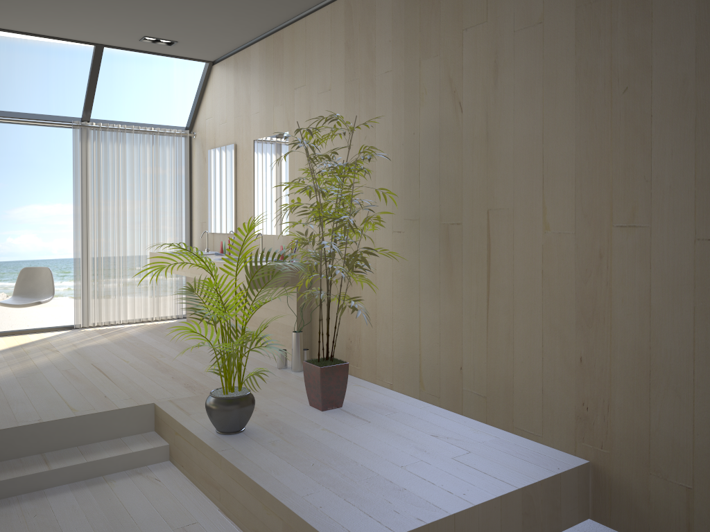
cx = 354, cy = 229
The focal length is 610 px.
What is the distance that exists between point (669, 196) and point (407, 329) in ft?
6.02

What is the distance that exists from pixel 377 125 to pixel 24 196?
1364 cm

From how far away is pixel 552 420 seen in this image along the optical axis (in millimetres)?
2991

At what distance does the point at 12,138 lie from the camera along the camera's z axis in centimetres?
1486

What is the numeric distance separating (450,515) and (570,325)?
3.55 ft

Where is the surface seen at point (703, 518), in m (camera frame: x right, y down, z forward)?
(1.37, 1.14, 2.42)

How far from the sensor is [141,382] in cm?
421

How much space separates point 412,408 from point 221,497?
1226 mm

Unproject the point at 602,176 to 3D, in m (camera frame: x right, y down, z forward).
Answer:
(1.11, -0.24, 2.76)

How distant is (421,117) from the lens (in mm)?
3749

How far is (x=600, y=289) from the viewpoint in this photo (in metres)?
2.77

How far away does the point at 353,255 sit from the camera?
3.40 m

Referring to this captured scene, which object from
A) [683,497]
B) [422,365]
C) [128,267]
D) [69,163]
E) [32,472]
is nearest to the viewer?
[683,497]

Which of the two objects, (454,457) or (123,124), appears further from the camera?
(123,124)

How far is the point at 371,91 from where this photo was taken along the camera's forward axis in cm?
415

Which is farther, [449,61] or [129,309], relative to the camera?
[129,309]

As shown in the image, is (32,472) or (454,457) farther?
(32,472)

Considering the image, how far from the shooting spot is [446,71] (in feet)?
11.7

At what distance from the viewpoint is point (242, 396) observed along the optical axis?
3.15 metres

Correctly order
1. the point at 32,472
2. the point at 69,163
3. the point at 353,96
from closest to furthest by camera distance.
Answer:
the point at 32,472 < the point at 353,96 < the point at 69,163

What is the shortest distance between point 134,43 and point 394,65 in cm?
298

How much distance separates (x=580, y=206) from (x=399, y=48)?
1.68 meters

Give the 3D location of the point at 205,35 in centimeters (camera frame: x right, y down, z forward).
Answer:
(-133, -172, 546)
